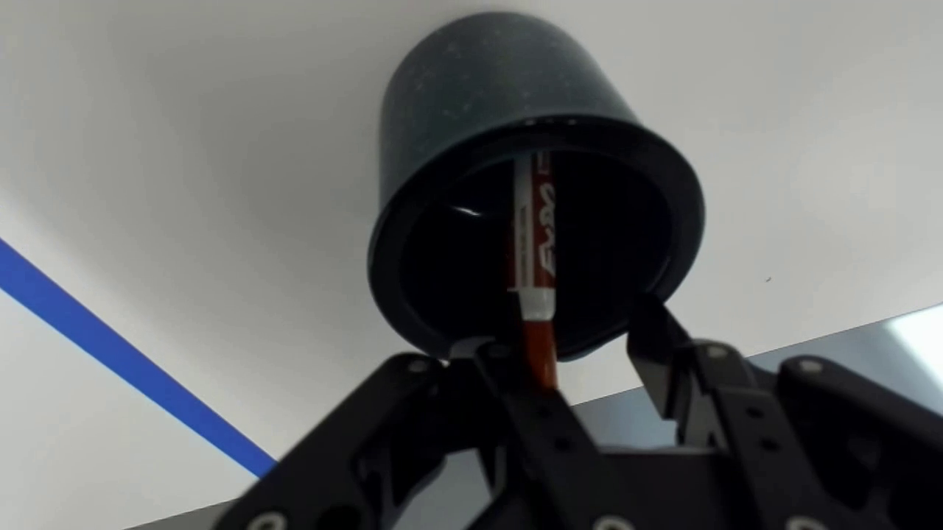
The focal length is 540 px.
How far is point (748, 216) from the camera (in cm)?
28.4
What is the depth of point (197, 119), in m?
0.208
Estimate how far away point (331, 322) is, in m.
0.297
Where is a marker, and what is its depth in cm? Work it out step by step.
Position in the image: (534, 246)
Endpoints: (512, 271), (554, 270)
Apparent size = √((554 − 512)² + (271 − 270)²) = 42 px
Physical size ≈ 1.4 cm
Depth = focal length × physical size ÷ apparent size = 540 × 1.4 ÷ 42 = 18.0 cm
